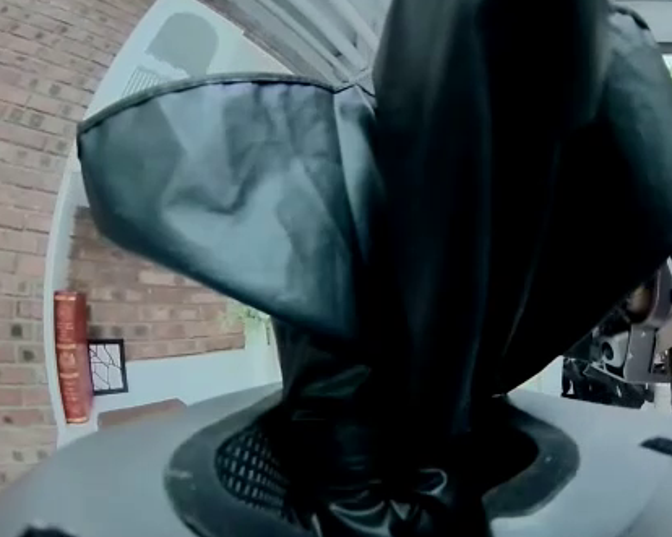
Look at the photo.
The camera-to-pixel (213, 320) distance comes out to 90 cm.
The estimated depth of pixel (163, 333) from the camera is 76 cm.
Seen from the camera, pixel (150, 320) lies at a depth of 73 cm.
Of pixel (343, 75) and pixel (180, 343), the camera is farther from pixel (343, 75).
